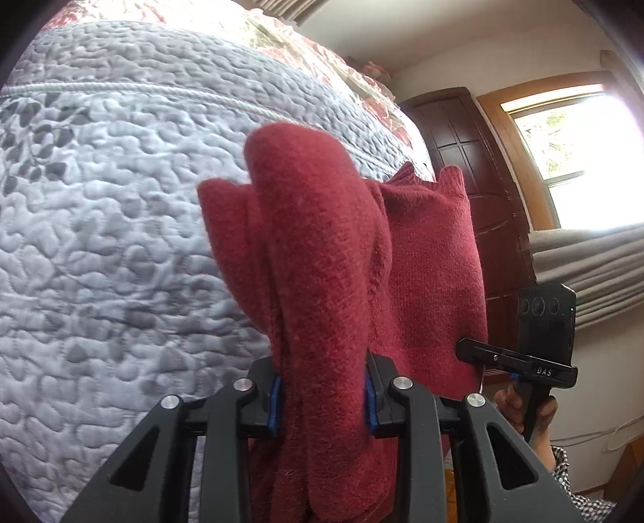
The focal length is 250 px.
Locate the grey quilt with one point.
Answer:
(100, 241)

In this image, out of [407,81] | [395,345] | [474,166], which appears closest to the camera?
[395,345]

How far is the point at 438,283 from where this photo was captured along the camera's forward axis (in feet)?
0.501

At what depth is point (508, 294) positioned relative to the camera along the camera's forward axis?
3.344 feet

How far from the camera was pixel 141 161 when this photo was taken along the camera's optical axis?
15.3 centimetres

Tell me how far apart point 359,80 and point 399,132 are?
0.373 metres

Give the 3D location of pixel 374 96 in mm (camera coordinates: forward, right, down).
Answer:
(982, 261, -887)

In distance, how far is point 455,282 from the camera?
151mm

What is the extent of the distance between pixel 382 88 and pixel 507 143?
0.842 metres

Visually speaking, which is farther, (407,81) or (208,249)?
(407,81)

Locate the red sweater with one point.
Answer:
(333, 281)

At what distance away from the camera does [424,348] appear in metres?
0.147

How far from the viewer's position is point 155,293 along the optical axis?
153 millimetres

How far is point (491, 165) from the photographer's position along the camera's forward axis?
1066 mm

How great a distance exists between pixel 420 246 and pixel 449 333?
6.4 centimetres

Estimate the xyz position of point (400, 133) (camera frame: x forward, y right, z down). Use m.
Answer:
(1.004, 0.378, -0.676)

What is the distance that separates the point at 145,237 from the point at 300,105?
25.2cm

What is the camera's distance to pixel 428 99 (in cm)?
124.8

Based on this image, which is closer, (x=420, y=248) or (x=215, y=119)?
(x=420, y=248)
